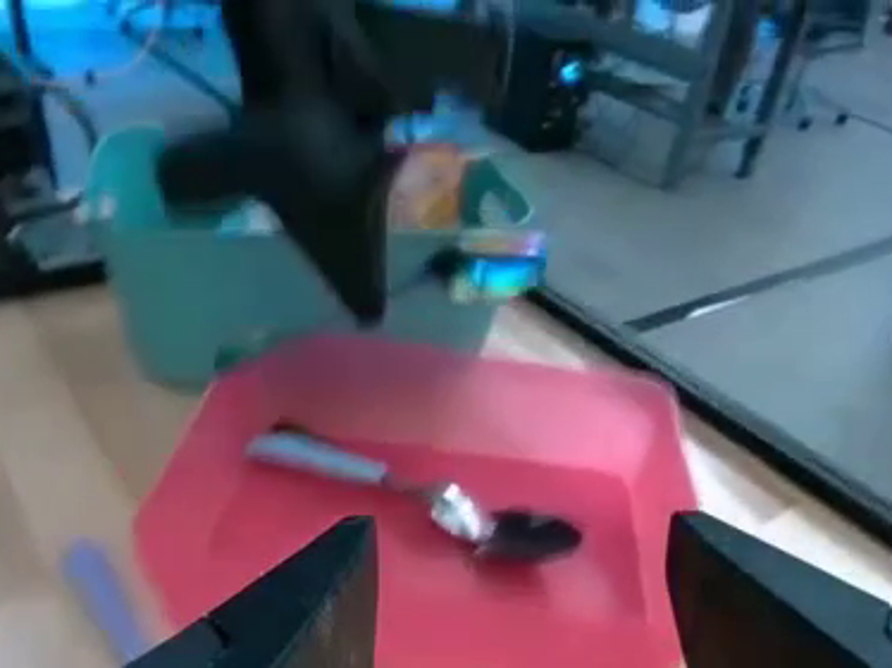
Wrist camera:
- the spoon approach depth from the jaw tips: 277 millimeters
